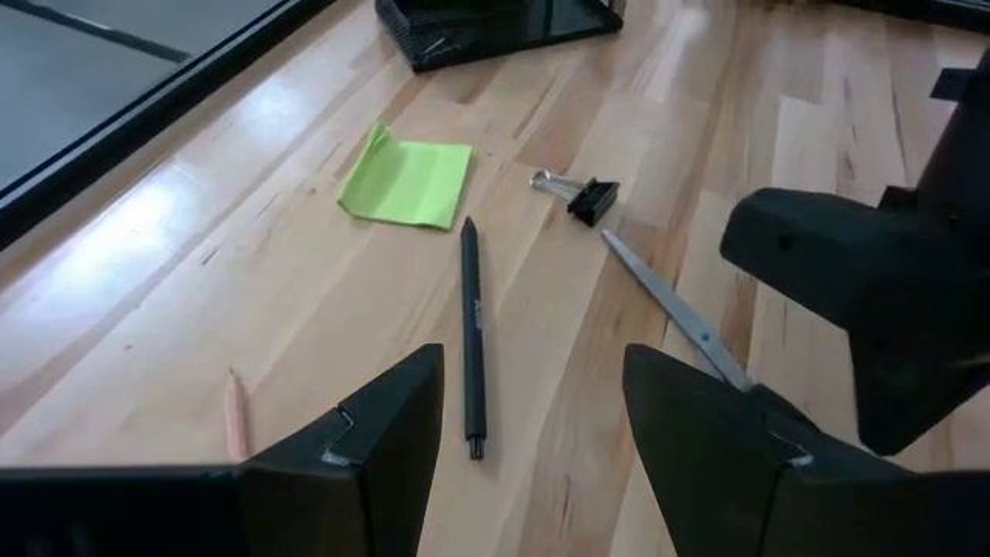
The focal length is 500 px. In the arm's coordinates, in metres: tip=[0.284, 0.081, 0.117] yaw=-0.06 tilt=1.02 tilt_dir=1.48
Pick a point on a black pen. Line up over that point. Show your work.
Black pen: pixel (475, 423)
Where the gripper would land: (510, 521)
Error right in the picture ≈ -0.015 m
Error up in the picture ≈ 0.041 m
Picture right, in the arm's axes = (cos(yaw), sin(yaw)) = (cos(-0.06), sin(-0.06)) = (0.998, -0.060)
Picture up, in the arm's axes = (-sin(yaw), cos(yaw)) = (0.060, 0.998)
Move = error right * picture right + error up * picture up = -0.015 * (0.998, -0.060) + 0.041 * (0.060, 0.998) = (-0.013, 0.042) m
Goal = tip + move = (0.284, 0.081) + (-0.013, 0.042) = (0.271, 0.123) m
Distance to move = sqrt((-0.013)^2 + 0.042^2) = 0.044 m
Lined up to begin with (within 0.02 m)? 0.044 >= 0.02, so no
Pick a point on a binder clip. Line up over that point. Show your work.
Binder clip: pixel (590, 198)
Where the gripper would land: (510, 521)
Error right in the picture ≈ 0.053 m
Error up in the picture ≈ 0.188 m
Picture right, in the arm's axes = (cos(yaw), sin(yaw)) = (cos(-0.06), sin(-0.06)) = (0.998, -0.060)
Picture up, in the arm's axes = (-sin(yaw), cos(yaw)) = (0.060, 0.998)
Move = error right * picture right + error up * picture up = 0.053 * (0.998, -0.060) + 0.188 * (0.060, 0.998) = (0.064, 0.184) m
Goal = tip + move = (0.284, 0.081) + (0.064, 0.184) = (0.348, 0.265) m
Distance to move = sqrt(0.064^2 + 0.184^2) = 0.195 m
Lined up to begin with (within 0.02 m)? 0.195 >= 0.02, so no
